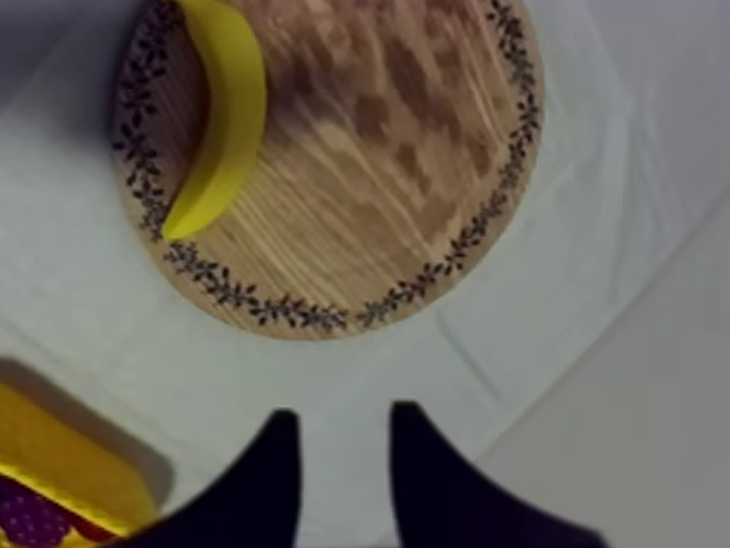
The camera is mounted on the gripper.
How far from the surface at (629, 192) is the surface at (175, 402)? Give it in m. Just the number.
0.435
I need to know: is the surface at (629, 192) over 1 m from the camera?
no
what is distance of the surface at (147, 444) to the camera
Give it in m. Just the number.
0.429
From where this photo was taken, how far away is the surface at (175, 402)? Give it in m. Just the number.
0.422
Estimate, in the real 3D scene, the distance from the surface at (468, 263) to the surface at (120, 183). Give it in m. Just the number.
0.263
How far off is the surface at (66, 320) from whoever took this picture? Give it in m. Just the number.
0.358
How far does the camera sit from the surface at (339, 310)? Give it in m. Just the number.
0.428
